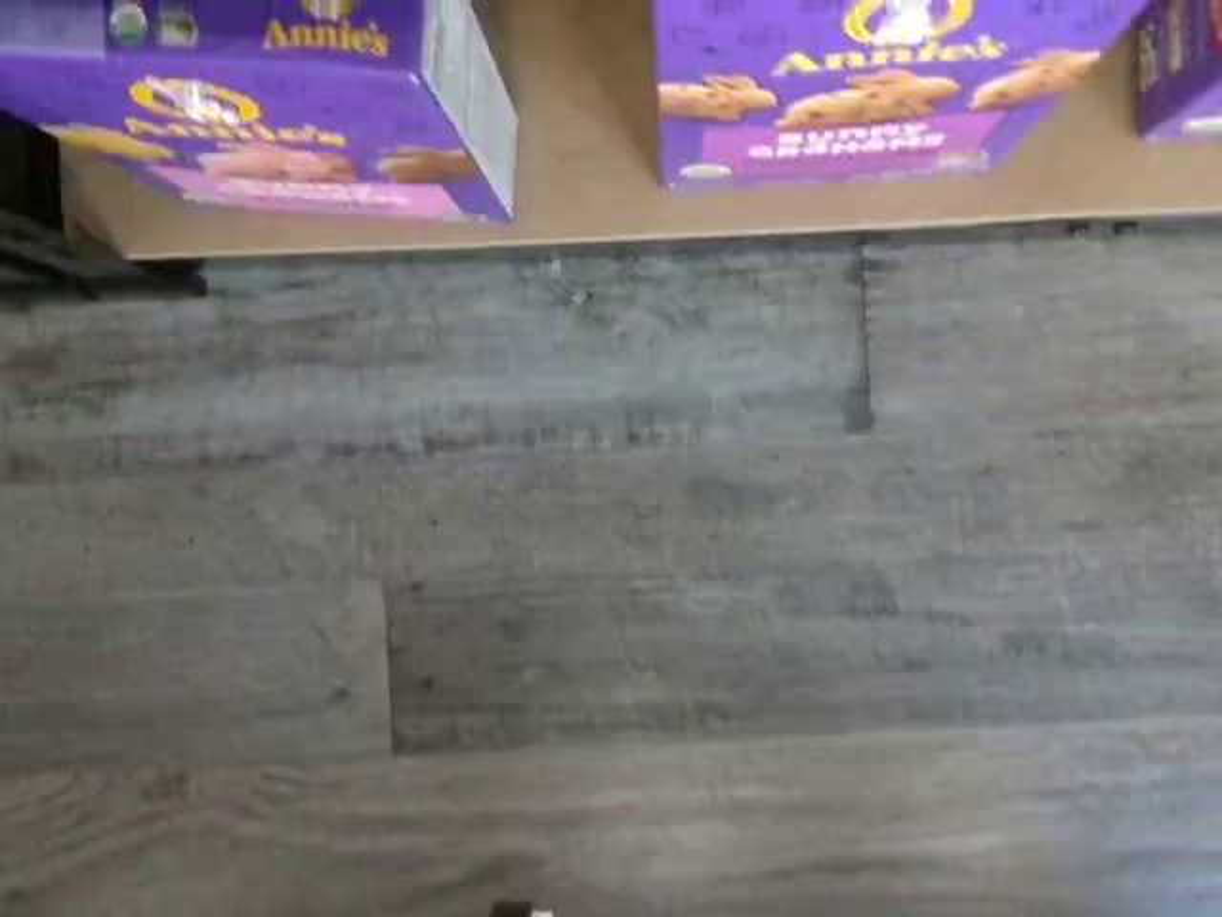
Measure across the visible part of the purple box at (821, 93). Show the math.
Actual span ≈ 13.7 cm
Edge pixels: (659, 93), (1062, 93)
Span in pixels = 1062 − 659 = 403 px
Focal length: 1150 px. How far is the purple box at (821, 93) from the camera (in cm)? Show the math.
Depth = focal length × actual span / span in pixels = 1150 × 13.7 / 403 = 39.1 cm
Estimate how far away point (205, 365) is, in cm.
56.9
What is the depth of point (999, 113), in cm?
40.4
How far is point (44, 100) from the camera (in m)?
0.33
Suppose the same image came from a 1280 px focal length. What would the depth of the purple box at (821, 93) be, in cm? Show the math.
Depth = focal length × actual span / span in pixels = 1280 × 13.7 / 403 = 43.5 cm
